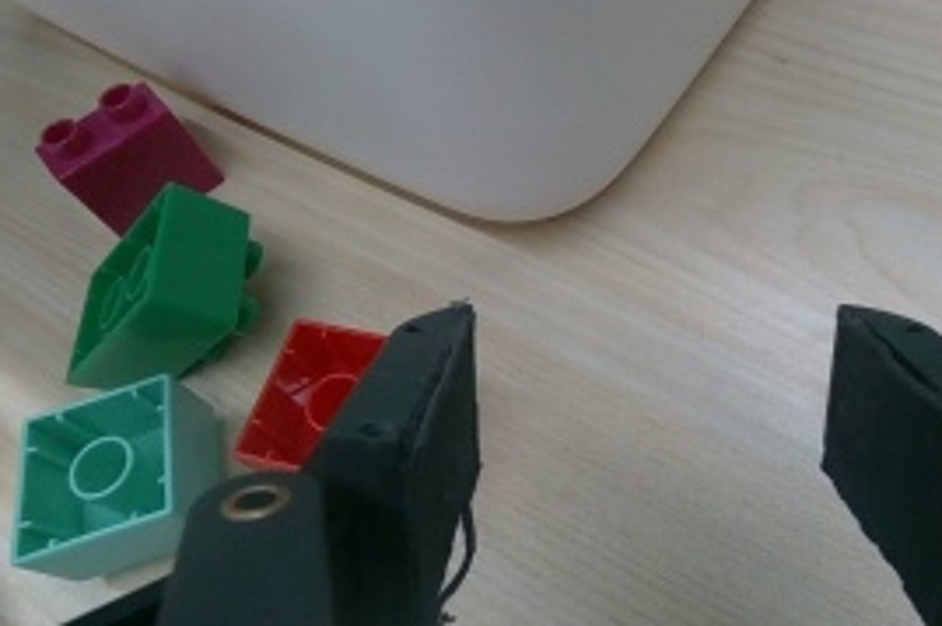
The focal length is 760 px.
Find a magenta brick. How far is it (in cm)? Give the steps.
Pixel: (120, 152)
Endpoints: (78, 197), (176, 123)
Apparent span = √((176 - 78)² + (197 - 123)²) = 123 px
Physical span ≈ 3.0 cm
Distance from the camera = focal length · physical span / apparent span = 760 · 3.0 / 123 = 18.5 cm
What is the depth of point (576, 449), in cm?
16.6
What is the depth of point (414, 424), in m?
0.075
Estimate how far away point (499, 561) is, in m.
0.156
